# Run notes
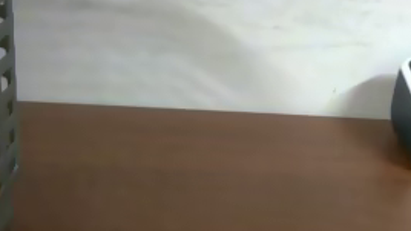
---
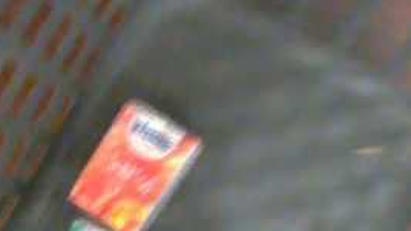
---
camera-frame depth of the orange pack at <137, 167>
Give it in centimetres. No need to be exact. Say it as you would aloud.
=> Thirty-one centimetres.
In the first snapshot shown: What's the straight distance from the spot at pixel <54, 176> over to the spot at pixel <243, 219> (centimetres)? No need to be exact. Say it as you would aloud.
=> Nineteen centimetres.
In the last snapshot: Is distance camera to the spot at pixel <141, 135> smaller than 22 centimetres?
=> No.
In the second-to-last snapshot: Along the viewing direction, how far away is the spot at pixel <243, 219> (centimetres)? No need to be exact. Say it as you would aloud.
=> Forty-two centimetres.
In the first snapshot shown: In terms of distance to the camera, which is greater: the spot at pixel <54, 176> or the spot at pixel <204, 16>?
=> The spot at pixel <204, 16>.
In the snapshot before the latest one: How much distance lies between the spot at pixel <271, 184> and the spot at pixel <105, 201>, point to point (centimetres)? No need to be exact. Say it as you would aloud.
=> Sixteen centimetres.
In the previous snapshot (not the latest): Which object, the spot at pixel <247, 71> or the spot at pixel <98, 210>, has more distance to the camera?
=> The spot at pixel <247, 71>.
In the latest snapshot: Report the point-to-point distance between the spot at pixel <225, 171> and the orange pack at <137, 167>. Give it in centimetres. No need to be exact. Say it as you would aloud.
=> Six centimetres.
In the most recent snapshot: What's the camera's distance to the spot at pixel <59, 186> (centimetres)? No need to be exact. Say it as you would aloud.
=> Thirty-three centimetres.
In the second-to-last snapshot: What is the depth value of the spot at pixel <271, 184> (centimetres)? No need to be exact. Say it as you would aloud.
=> Forty-seven centimetres.
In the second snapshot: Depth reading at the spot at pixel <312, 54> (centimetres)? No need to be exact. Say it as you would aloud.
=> Thirty-four centimetres.
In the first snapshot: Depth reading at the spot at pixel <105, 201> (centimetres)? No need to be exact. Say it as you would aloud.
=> Forty-four centimetres.
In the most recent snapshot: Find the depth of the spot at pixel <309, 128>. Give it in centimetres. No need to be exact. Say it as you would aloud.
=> Thirty-three centimetres.
